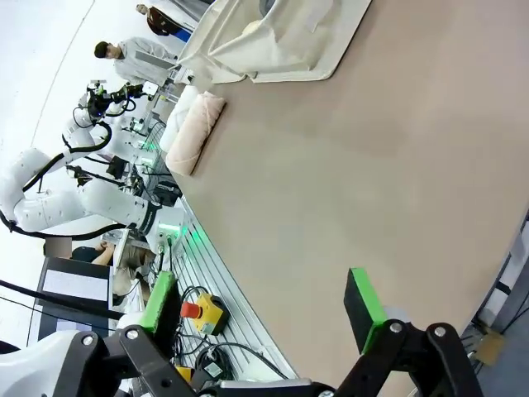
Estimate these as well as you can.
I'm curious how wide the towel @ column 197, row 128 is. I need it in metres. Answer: 0.076 m
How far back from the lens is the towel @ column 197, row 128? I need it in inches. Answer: 27.5 in
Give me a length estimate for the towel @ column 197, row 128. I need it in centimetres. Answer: 21.6 cm
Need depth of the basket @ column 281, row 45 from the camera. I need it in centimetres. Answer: 35.7 cm
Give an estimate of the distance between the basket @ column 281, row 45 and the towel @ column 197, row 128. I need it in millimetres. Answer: 391 mm
